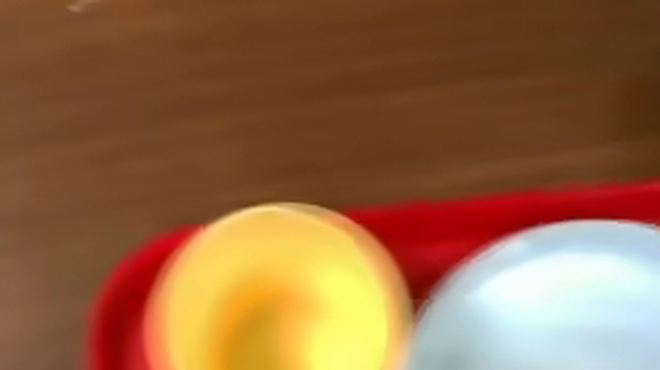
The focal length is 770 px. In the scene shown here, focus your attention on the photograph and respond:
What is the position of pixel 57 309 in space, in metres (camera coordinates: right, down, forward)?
(-0.118, 0.054, 0.322)

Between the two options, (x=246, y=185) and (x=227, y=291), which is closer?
(x=227, y=291)

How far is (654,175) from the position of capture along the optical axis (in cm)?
36.2

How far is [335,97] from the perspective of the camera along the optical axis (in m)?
0.368

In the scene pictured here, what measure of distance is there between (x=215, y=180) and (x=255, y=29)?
3.27 inches

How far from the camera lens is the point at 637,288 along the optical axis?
0.330m

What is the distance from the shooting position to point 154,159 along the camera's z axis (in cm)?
35.1

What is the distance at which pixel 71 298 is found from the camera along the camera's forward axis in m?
0.324

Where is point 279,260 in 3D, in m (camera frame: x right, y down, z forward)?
(-0.017, 0.025, 0.256)

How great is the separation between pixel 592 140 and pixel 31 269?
0.263 metres

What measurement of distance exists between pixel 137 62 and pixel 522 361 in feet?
0.734

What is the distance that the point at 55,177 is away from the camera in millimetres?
345

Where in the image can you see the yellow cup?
(274,319)

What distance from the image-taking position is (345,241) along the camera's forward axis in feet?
0.817

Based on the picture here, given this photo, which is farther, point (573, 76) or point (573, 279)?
point (573, 76)

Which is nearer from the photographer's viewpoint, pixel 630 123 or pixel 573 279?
pixel 573 279

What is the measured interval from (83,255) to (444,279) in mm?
158

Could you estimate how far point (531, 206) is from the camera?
0.336 m
